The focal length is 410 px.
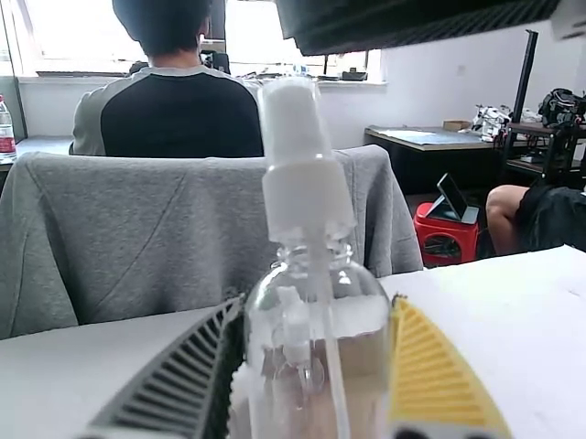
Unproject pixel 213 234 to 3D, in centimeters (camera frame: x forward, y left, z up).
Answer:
(49.9, 9.8, -1.7)

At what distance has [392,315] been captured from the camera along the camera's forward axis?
11.7 cm

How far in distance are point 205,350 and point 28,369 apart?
1.403ft

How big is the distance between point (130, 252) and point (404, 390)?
1.451ft

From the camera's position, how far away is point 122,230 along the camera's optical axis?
466mm

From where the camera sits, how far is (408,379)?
0.300 feet

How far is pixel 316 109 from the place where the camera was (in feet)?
0.377

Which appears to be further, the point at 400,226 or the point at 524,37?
the point at 524,37

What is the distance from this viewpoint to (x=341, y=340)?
10.8cm

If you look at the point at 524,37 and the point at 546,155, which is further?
the point at 524,37

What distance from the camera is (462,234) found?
1.586m

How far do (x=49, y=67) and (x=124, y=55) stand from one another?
1.185ft

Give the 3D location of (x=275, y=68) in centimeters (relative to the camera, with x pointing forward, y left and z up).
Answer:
(248.1, 11.6, 91.4)

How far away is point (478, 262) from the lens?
0.647 m

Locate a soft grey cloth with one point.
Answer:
[137, 230]

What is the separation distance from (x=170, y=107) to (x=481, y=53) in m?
2.123

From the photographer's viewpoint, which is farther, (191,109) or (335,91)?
(335,91)

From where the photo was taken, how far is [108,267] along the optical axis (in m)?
0.477
